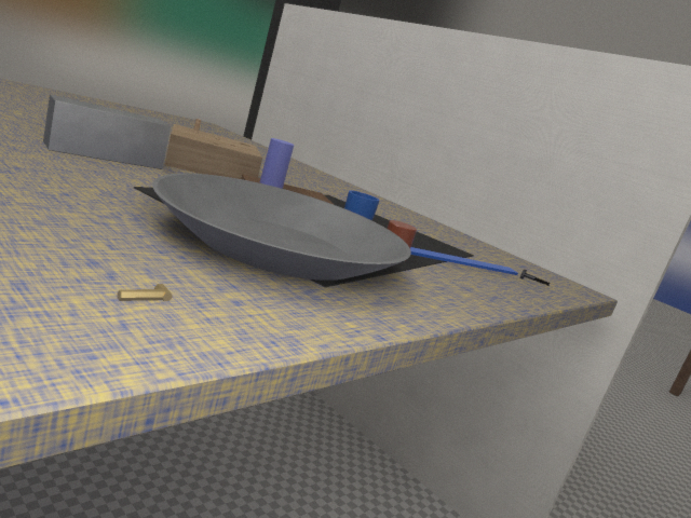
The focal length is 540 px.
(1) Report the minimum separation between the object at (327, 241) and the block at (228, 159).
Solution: approx. 0.17 m
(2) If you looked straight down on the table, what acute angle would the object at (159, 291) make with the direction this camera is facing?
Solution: approx. 45°
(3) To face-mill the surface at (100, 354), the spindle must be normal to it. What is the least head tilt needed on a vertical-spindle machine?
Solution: approx. 0°
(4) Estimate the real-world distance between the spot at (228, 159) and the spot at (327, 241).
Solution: approx. 0.28 m
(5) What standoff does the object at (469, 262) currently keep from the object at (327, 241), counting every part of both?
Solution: approx. 0.06 m
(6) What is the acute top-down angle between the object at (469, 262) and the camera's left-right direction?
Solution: approx. 19°
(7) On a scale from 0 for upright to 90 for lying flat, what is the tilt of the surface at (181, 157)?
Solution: approx. 0°
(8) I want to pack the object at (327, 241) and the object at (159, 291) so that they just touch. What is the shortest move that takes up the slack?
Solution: approx. 0.07 m
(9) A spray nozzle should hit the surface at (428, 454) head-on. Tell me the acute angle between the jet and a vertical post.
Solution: approx. 90°
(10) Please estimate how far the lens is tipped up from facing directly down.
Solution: approx. 75°
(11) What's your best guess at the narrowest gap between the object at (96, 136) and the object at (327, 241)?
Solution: approx. 0.17 m
